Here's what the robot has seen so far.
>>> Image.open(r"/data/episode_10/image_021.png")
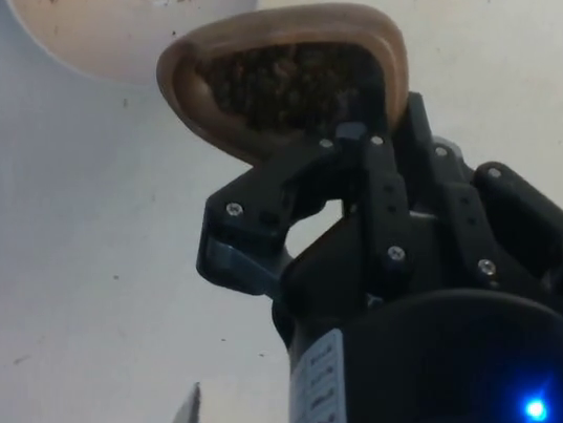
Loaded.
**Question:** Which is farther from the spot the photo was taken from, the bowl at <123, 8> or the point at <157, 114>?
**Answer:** the point at <157, 114>

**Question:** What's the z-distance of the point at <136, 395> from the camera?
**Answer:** 588 mm

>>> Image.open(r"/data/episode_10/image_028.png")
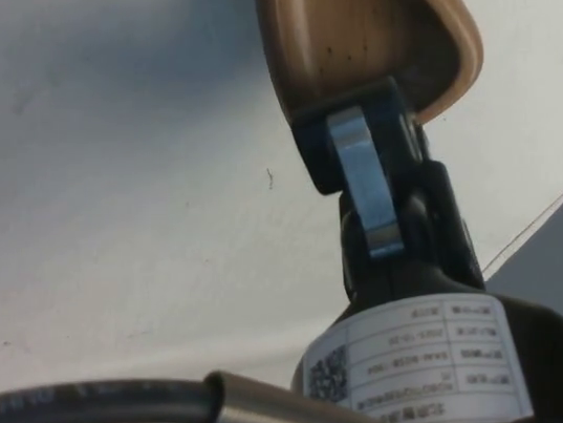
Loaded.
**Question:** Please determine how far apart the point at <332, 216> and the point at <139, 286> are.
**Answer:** 123 mm

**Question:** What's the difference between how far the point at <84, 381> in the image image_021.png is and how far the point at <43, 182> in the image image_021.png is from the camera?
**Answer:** 134 mm

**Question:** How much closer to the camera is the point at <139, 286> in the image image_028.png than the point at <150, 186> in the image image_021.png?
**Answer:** 76 mm

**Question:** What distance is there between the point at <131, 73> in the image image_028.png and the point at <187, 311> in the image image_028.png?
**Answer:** 184 mm

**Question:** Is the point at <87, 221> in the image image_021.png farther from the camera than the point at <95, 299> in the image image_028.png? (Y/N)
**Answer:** Y

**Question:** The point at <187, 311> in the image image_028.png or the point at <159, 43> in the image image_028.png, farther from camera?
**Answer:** the point at <187, 311> in the image image_028.png

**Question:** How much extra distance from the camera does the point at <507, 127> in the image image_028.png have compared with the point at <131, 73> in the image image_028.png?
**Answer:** 137 mm

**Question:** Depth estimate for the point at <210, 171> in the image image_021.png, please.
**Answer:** 447 mm

